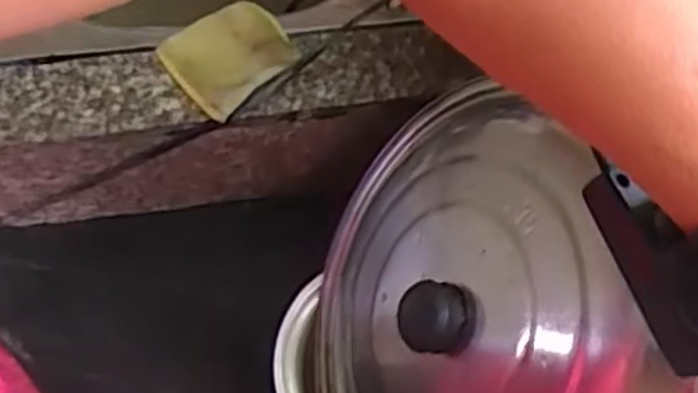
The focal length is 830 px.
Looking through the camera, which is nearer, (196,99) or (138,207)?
(196,99)

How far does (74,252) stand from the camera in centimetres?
78.4

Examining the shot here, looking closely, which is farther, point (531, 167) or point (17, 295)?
point (17, 295)

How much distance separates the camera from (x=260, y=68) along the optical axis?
2.169ft

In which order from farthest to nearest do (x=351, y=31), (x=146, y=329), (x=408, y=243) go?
(x=146, y=329), (x=351, y=31), (x=408, y=243)

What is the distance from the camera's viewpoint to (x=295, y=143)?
71.0 cm

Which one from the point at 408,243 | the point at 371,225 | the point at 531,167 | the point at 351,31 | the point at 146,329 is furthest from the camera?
the point at 146,329

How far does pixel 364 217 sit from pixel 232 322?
21.2cm

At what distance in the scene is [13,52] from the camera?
2.266 ft

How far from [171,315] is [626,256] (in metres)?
0.577

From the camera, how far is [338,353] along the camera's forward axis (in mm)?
622

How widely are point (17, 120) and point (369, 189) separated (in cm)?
28.5

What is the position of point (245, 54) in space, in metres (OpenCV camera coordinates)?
(-0.085, -0.116, 0.672)

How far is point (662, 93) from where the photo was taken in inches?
7.44

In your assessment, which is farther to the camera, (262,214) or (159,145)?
(262,214)

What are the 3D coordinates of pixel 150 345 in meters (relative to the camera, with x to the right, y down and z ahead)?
(-0.181, 0.136, 0.755)

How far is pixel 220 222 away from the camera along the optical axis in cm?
79.9

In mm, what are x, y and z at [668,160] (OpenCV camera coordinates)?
(76, -9, 198)

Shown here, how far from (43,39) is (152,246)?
0.218 m

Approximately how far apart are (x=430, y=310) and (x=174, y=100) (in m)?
0.294

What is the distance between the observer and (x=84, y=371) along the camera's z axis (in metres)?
0.735

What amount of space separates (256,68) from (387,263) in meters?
0.202

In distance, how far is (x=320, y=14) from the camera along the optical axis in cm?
69.5
